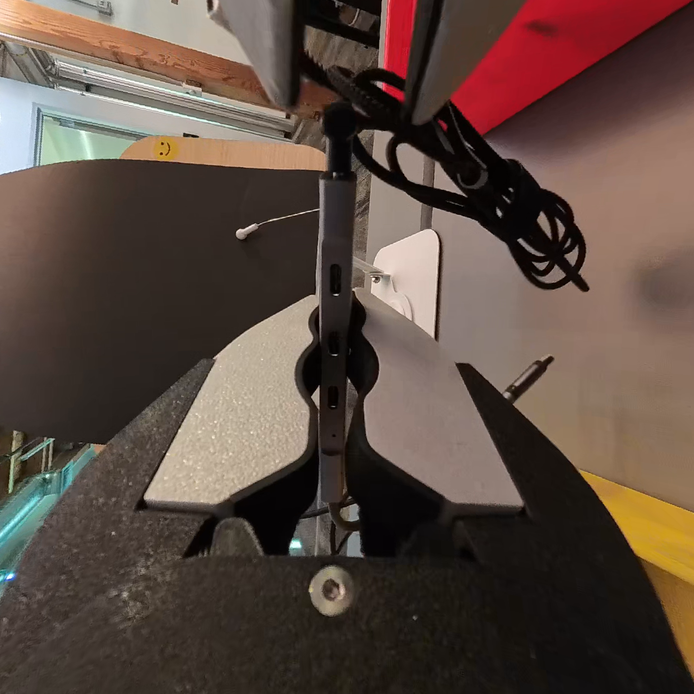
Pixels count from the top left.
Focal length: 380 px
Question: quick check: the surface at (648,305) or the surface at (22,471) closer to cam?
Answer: surface at (648,305)

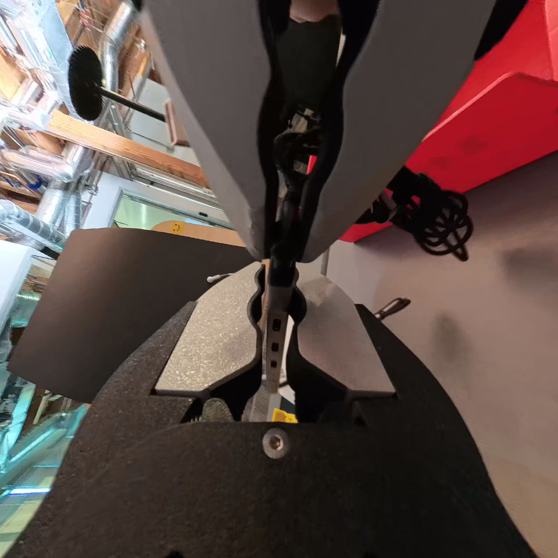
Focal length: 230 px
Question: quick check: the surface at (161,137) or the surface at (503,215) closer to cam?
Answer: surface at (503,215)

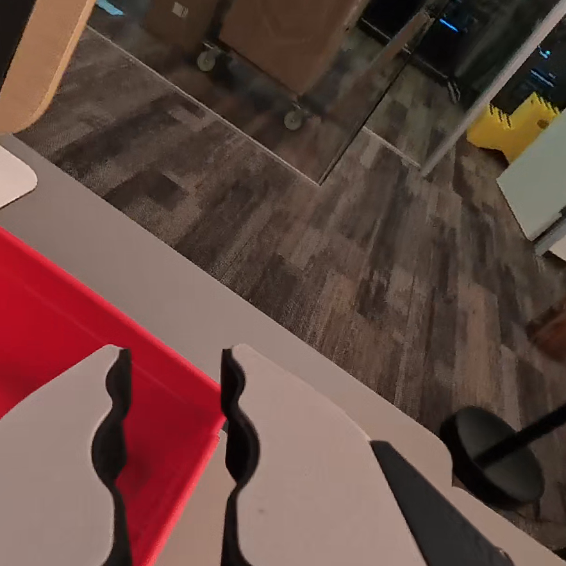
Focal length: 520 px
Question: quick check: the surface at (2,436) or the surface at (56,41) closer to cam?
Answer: surface at (2,436)

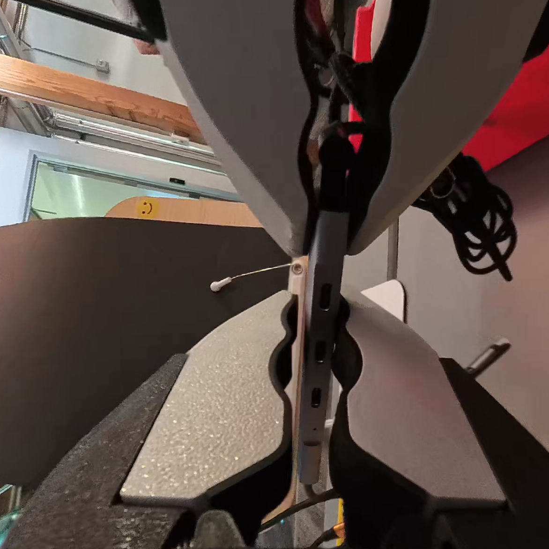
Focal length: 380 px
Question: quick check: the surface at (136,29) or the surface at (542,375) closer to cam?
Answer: surface at (542,375)

